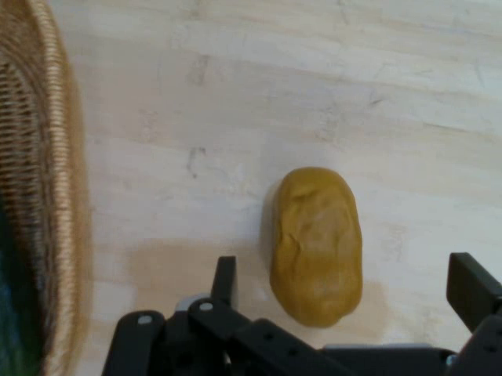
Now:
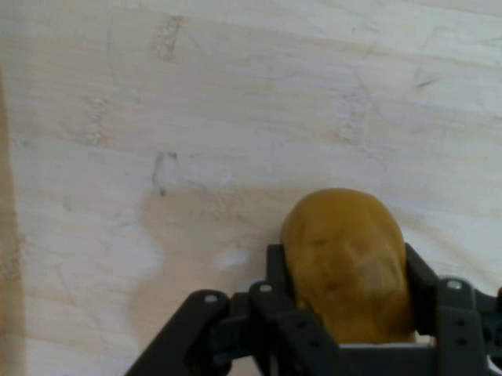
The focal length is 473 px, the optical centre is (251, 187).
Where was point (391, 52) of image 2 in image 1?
[354, 80]
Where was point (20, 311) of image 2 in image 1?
[91, 259]
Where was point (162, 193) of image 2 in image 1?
[194, 176]
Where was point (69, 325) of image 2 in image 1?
[127, 269]
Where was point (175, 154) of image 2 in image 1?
[204, 149]
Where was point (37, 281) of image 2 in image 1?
[104, 238]
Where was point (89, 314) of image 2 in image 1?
[141, 261]
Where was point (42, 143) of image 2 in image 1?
[109, 142]
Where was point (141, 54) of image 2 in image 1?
[180, 80]
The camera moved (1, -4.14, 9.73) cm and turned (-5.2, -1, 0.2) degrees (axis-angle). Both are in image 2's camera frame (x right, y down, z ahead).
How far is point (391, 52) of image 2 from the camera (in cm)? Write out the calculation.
Same point in image 1: (354, 80)
Lens distortion: small
Without the rotation = (354, 80) rotated by (5.2, 1, -0.2) degrees = (365, 33)
Disparity in x = 365 - 391 = -26 px
Pixels from centre = 365 - 251 = 114 px
Depth = (focal length * move right - pixels from centre * move ahead) / disparity = (473 * 1 - 114 * 9.73) / (-26) = (473 - 1109.22) / (-26) = -636.22 / (-26) = 24.5 cm
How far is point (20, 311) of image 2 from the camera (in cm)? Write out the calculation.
Same point in image 1: (91, 259)
Lens distortion: small
Without the rotation = (91, 259) rotated by (5.2, 1, -0.2) degrees = (102, 216)
Disparity in y = 216 - 311 = -95 px
Pixels from centre = 216 - 187 = 29 px
Depth = (focal length * move down - pixels from centre * move ahead) / disparity = (473 * (-4.14) - 29 * 9.73) / (-95) = (-1958.22 - 282.17) / (-95) = -2240.39 / (-95) = 23.6 cm
